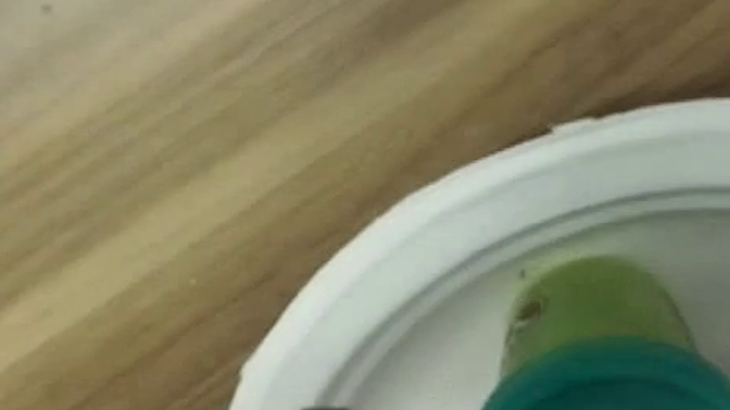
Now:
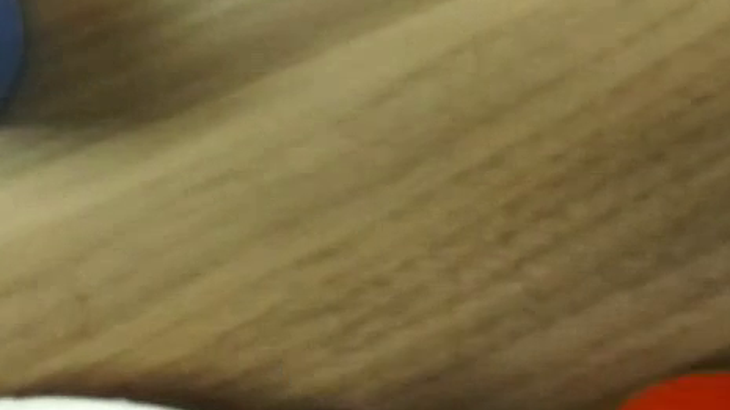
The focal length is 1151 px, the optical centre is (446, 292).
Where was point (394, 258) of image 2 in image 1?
out of view
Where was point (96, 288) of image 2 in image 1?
[629, 24]
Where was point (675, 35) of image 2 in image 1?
out of view
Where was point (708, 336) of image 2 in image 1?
out of view
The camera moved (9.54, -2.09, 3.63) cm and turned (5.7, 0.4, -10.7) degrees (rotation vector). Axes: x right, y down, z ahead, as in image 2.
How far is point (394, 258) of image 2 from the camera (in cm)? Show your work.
In image 1: out of view, so can't triangulate
Depth by eye: about 17.6 cm
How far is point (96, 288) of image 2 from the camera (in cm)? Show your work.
In image 1: (629, 24)
Lens distortion: small
Corrected for the turn = (629, 24) rotated by (-5.7, -0.4, 10.7) degrees = (653, 179)
Parallax in x = 653 - 96 = 557 px
Pixels from centre = 653 - 446 = 207 px
Depth = (focal length * move right - pixels from centre * move ahead) / parallax = (1151 * 9.54 - 207 * 3.63) / 557 = (10980.54 - 751.41) / 557 = 10229.13 / 557 = 18.4 cm
